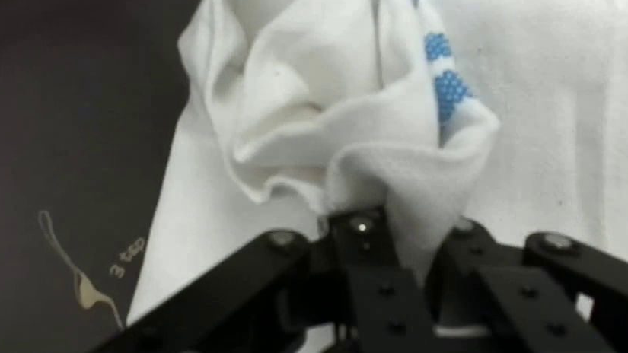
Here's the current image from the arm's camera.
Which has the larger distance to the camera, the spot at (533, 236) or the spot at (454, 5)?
spot at (454, 5)

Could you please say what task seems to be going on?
Perhaps folding or moving fabric

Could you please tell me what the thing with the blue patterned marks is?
A white cloth

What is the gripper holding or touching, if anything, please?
A bunched-up piece of fabric

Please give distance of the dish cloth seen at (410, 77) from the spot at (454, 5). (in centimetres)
3.4

